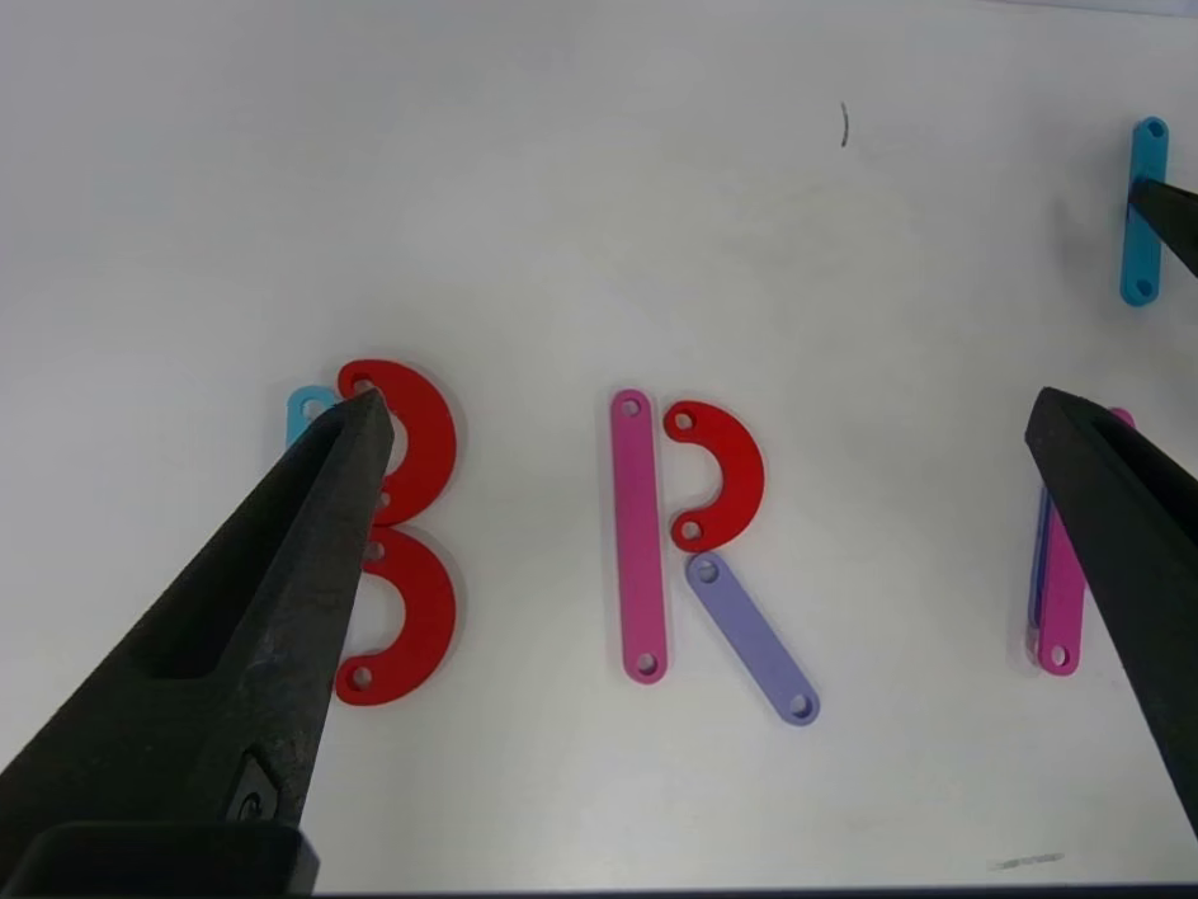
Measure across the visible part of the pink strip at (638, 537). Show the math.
Actual span ≈ 13.0 cm
Edge pixels: (629, 389), (647, 683)
Span in pixels = √((647 − 629)² + (683 − 389)²) = 295 px
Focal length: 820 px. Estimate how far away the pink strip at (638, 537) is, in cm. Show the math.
Depth = focal length × actual span ÷ span in pixels = 820 × 13.0 ÷ 295 = 36.1 cm
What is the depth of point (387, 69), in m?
0.395
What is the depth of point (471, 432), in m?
0.362
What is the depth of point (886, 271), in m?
0.419
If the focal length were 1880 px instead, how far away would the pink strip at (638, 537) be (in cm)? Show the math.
Depth = focal length × actual span ÷ span in pixels = 1880 × 13.0 ÷ 295 = 82.8 cm
